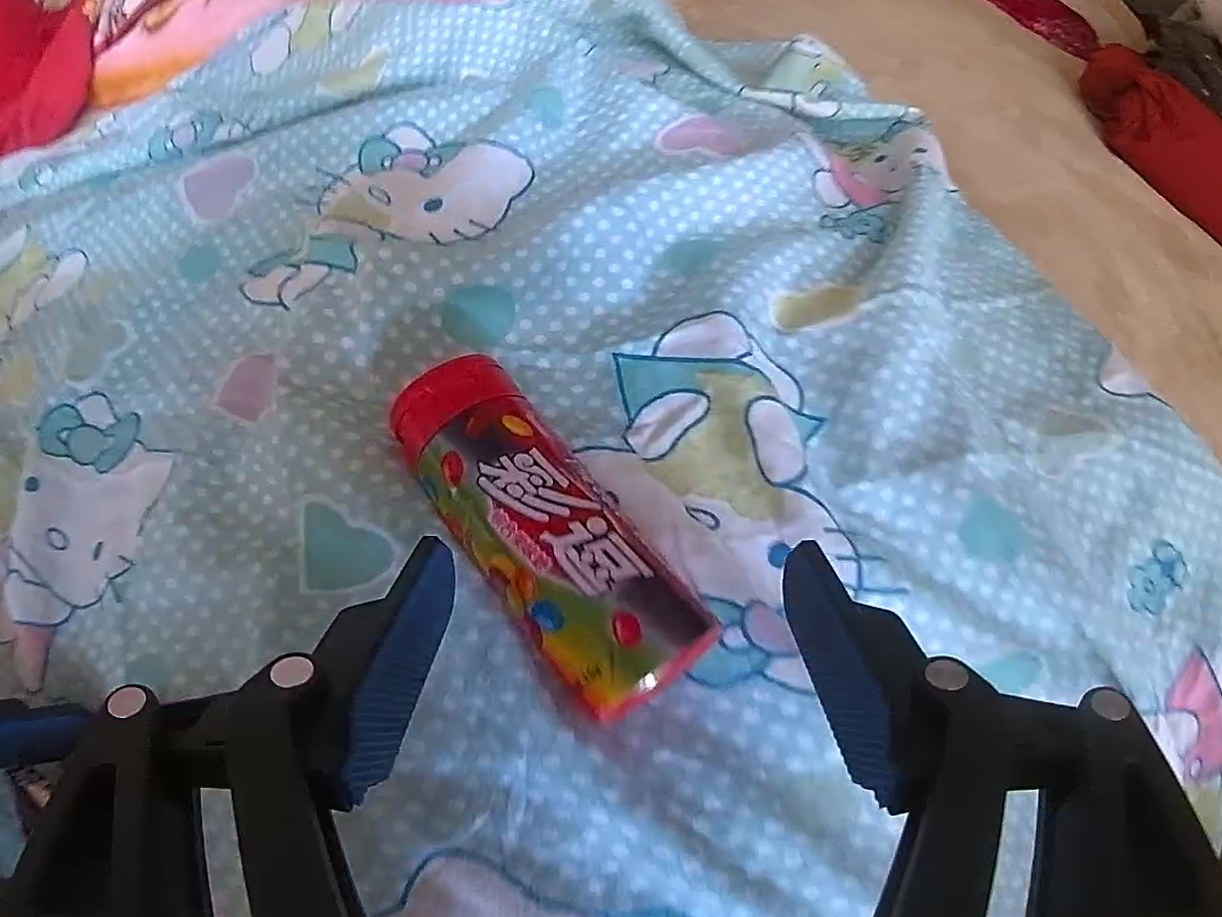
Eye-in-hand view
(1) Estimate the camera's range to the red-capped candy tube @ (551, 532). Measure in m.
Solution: It's about 0.124 metres away.
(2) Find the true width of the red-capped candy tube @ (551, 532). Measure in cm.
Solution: It's about 3.2 centimetres across.
